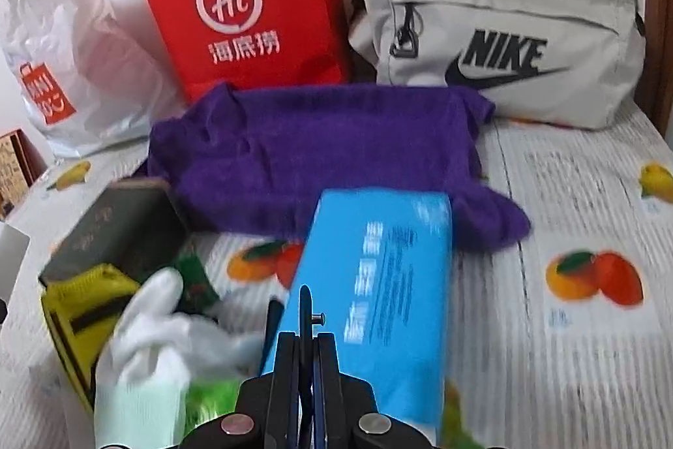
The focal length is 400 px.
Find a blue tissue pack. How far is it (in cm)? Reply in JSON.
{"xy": [375, 261], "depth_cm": 21.9}
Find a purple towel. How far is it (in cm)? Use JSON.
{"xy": [248, 161], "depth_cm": 41.4}
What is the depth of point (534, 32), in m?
0.328
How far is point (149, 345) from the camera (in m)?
0.207
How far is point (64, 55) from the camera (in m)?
0.404
